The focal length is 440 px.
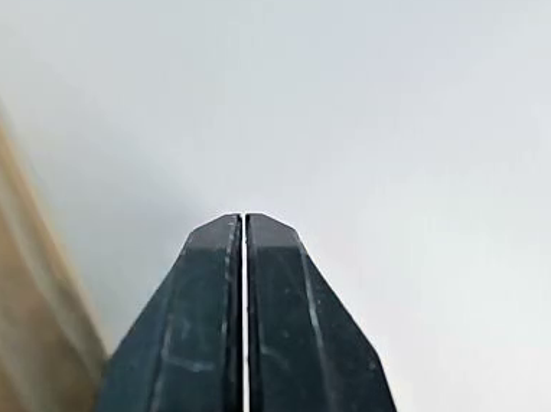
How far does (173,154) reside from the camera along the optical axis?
0.128 m

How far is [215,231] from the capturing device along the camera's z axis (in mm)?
80

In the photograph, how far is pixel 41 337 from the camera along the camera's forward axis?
8.4cm

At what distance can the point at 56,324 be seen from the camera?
0.282ft

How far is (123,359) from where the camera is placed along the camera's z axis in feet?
0.193

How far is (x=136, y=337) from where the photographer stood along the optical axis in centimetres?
6.1
